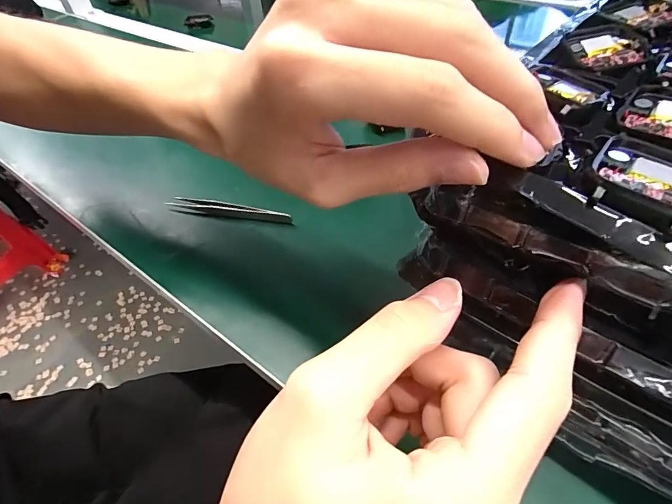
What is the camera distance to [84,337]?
3.690 feet

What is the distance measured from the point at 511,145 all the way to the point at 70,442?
439 mm

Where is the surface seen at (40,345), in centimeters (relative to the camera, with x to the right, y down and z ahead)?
(-87.0, 27.6, 110.7)

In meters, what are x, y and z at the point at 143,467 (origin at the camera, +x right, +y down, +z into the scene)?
(-0.180, 0.201, 0.353)

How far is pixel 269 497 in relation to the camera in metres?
0.12

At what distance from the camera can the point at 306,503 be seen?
0.11m

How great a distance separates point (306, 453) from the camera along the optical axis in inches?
4.62

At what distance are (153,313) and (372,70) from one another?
123.8cm

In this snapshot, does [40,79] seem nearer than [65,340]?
Yes

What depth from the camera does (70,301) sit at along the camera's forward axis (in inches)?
48.23

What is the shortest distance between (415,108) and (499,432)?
9.7 centimetres

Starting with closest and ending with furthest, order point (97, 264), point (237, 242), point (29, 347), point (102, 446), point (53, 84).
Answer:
point (53, 84)
point (237, 242)
point (102, 446)
point (29, 347)
point (97, 264)

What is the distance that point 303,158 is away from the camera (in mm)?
154

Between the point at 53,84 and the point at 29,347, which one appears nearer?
the point at 53,84

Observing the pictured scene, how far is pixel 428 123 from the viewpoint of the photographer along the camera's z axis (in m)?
0.12

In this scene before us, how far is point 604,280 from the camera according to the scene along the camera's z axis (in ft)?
0.46

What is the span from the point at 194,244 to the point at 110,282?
1.17 meters

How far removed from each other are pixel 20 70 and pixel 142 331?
1.04 m

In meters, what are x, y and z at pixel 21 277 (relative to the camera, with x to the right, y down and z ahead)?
(-1.067, 0.085, 1.277)

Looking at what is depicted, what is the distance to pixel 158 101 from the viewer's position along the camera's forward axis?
0.655 ft

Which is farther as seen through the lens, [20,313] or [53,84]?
[20,313]

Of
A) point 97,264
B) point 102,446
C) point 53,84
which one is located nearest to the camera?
point 53,84

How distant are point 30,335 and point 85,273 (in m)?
0.25
